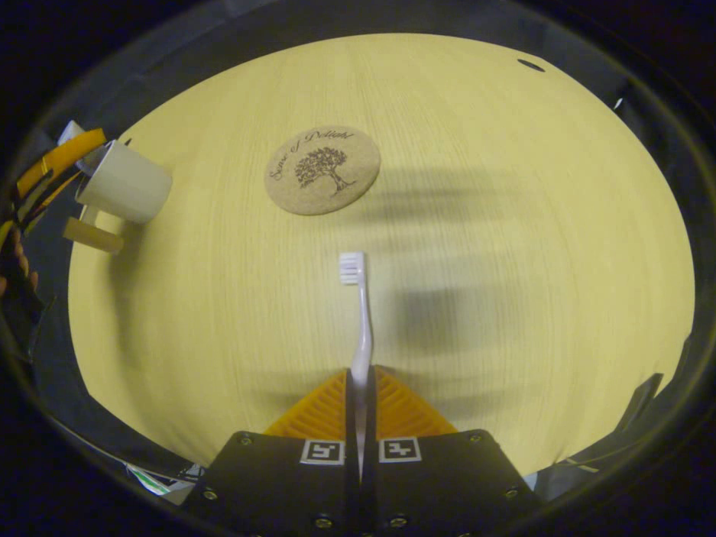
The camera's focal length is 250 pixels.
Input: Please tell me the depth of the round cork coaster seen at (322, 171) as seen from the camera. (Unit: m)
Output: 0.175 metres
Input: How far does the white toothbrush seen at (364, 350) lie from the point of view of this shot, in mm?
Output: 147 millimetres
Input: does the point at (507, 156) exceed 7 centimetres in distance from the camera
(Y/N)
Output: Y
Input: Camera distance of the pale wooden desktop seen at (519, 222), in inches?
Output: 5.8 inches
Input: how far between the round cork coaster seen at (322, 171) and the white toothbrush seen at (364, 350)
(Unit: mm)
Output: 150 millimetres
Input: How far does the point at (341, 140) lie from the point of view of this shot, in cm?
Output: 17.9 centimetres
